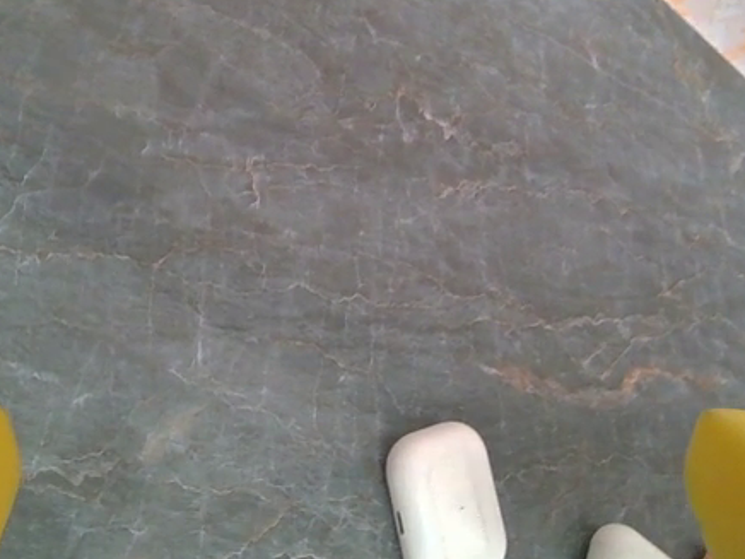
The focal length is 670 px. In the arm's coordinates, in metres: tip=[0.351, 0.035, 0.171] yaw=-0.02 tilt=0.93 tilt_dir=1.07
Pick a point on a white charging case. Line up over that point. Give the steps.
White charging case: at (443, 493)
Where the gripper would land: (105, 437)
Gap right in the image ≈ 0.123 m
Gap up in the image ≈ -0.022 m
Image right, in the arm's axes = (cos(yaw), sin(yaw)) = (cos(-0.02), sin(-0.02)) = (1.000, -0.020)
Image up, in the arm's axes = (-sin(yaw), cos(yaw)) = (0.020, 1.000)
Move = gap right × image right + gap up × image up = 0.123 × (1.000, -0.020) + (-0.022) × (0.020, 1.000) = (0.123, -0.024) m
Target = tip + move = (0.351, 0.035) + (0.123, -0.024) = (0.474, 0.011) m
Distance to move = √(0.123² + (-0.024)²) = 0.125 m
Lined up before moving (within 0.02 m)? 0.125 ≥ 0.02, so no
